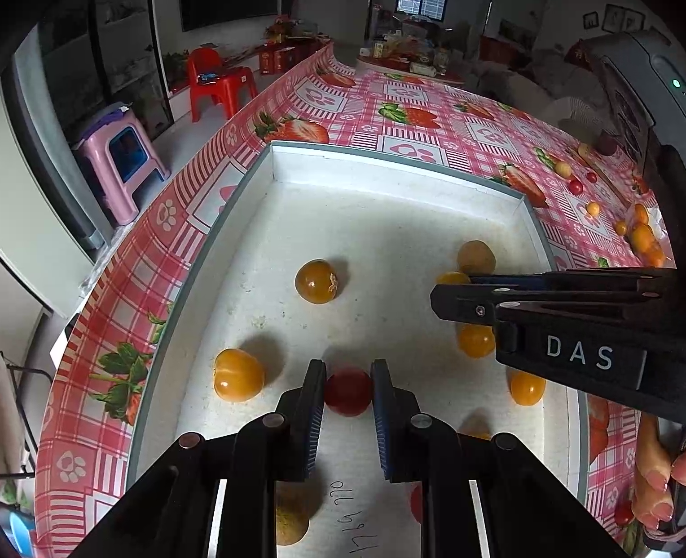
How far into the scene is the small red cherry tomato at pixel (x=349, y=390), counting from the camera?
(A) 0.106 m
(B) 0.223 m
A
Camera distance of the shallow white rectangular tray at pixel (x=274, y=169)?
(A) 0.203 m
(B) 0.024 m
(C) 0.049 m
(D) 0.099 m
A
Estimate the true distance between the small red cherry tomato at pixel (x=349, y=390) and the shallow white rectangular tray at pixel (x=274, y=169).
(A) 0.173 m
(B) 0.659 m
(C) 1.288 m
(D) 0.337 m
A
